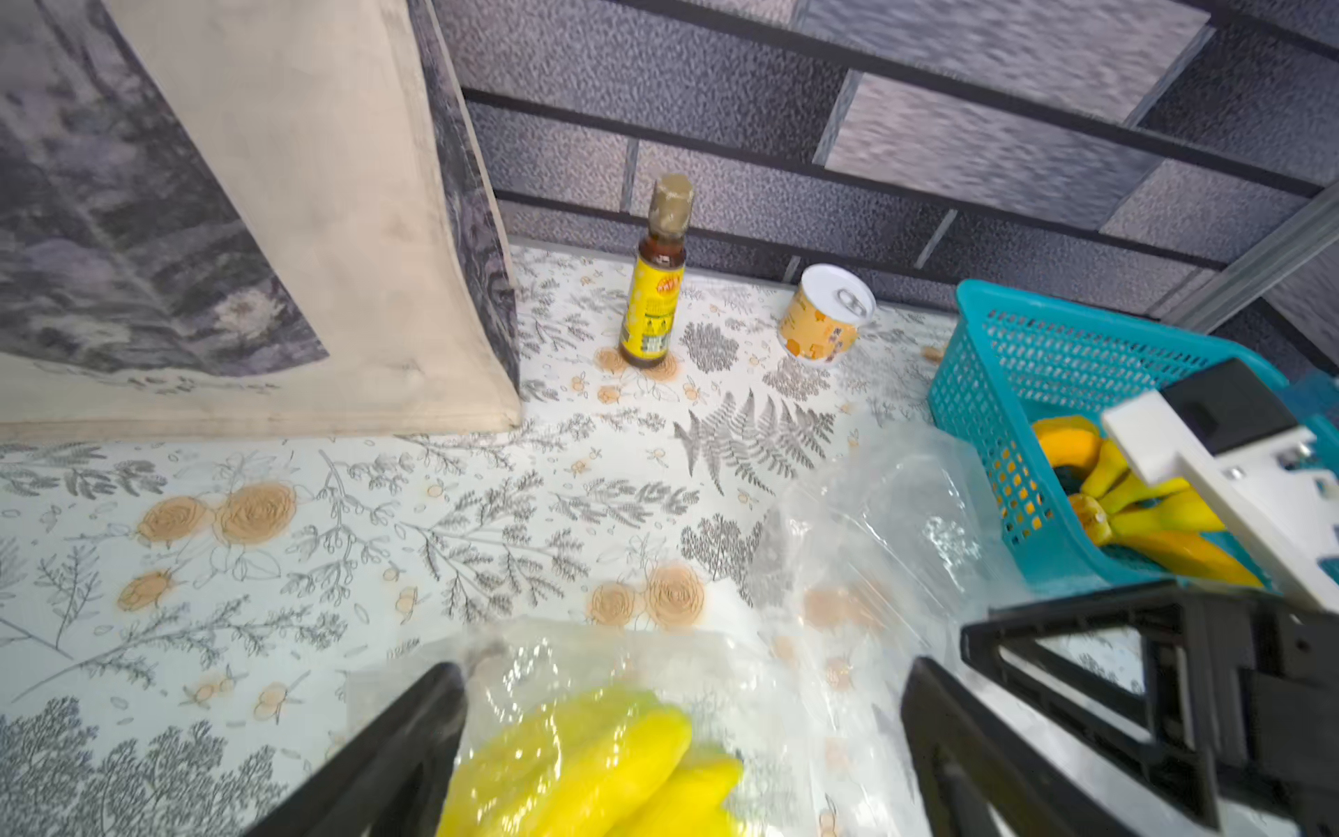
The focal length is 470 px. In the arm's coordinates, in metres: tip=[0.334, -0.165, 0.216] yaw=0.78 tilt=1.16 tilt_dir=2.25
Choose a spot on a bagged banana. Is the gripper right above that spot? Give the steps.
Bagged banana: at (579, 755)
Spot straight below the gripper: (603, 754)
Offset right in the picture ≈ -0.010 m
Offset up in the picture ≈ 0.000 m
Picture right, in the arm's axes = (cos(yaw), sin(yaw)) = (cos(0.78), sin(0.78)) = (0.711, 0.703)
Picture up, in the arm's axes = (-sin(yaw), cos(yaw)) = (-0.703, 0.711)
Move = offset right * picture right + offset up * picture up = -0.010 * (0.711, 0.703) + 0.000 * (-0.703, 0.711) = (-0.007, -0.007) m
Goal = tip + move = (0.334, -0.165) + (-0.007, -0.007) = (0.327, -0.172) m
Length of the move = sqrt((-0.007)^2 + (-0.007)^2) = 0.010 m
Lined up (within 0.02 m)? 0.010 < 0.02, so yes
